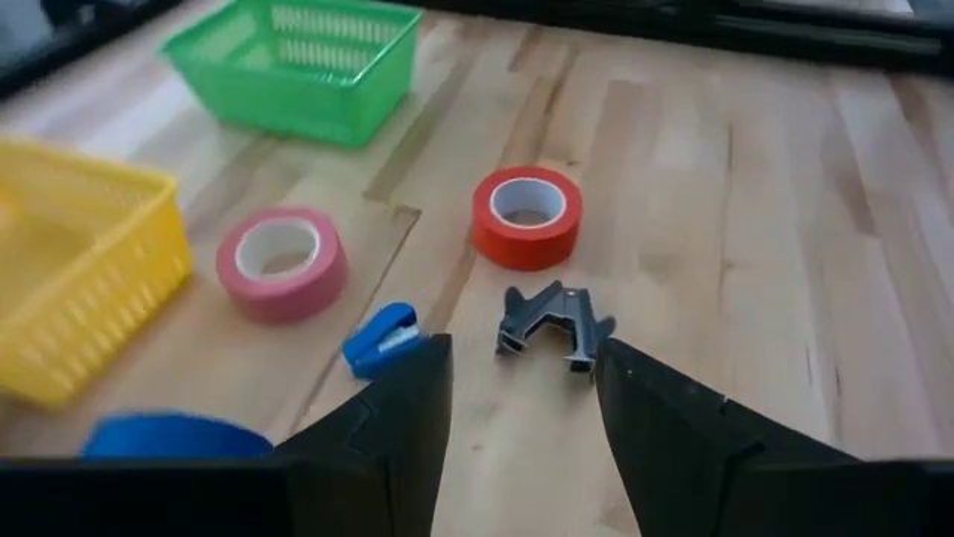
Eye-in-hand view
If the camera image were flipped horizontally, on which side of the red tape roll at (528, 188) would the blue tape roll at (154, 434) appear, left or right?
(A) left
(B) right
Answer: (B) right
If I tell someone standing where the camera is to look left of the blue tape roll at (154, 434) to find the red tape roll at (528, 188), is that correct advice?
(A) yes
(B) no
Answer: (B) no
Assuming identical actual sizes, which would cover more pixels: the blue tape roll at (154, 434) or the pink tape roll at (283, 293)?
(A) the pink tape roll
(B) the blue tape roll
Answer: (B) the blue tape roll
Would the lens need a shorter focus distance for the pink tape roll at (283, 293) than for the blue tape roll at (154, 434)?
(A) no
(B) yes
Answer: (A) no
